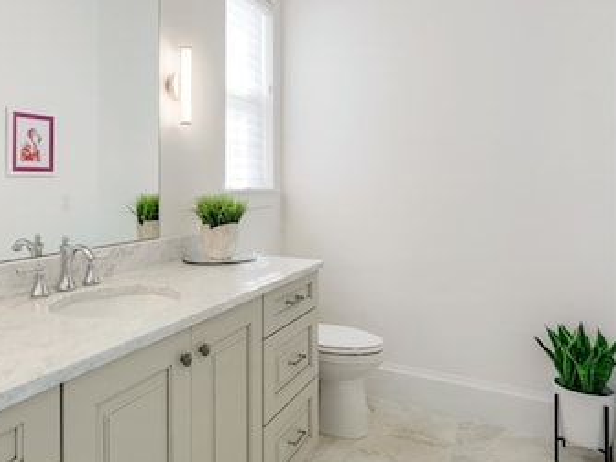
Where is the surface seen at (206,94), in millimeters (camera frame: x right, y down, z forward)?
(-517, -684, 2279)

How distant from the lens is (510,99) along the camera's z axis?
2641 millimetres

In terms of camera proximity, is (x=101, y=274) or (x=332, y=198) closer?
(x=101, y=274)

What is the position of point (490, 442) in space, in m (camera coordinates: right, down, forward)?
(0.83, 1.00, 2.63)

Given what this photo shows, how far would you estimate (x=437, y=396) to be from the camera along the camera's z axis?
2903 millimetres

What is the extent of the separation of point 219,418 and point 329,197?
179 cm

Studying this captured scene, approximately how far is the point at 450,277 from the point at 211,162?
145 centimetres

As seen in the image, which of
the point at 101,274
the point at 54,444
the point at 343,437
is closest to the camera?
the point at 54,444

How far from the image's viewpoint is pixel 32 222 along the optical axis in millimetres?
1396

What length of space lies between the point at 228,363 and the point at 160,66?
4.16 feet

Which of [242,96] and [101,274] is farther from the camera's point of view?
[242,96]

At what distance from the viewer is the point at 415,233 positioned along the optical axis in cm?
288

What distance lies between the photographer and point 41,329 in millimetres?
1066

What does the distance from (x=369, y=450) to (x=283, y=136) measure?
1.80m

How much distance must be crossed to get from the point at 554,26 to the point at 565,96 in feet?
1.15

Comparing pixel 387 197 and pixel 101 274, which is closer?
pixel 101 274

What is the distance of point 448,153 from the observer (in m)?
2.76

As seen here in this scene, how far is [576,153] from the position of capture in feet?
8.43

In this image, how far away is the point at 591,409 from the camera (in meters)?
2.37

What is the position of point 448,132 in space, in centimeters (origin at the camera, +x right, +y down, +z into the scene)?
(73, -55, 275)

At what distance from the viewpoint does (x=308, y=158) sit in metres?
3.04

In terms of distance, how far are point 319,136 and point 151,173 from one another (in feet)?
4.41

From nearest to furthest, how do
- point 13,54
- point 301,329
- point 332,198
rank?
point 13,54, point 301,329, point 332,198
